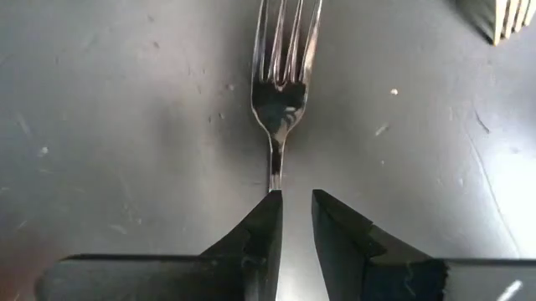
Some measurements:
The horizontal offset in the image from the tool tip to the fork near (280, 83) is 0.6 centimetres left.
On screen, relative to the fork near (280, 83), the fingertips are lower.
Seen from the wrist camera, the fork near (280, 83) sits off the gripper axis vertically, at 4.3 centimetres up.
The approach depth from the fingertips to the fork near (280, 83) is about 2.8 centimetres.
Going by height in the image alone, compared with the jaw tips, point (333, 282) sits lower.
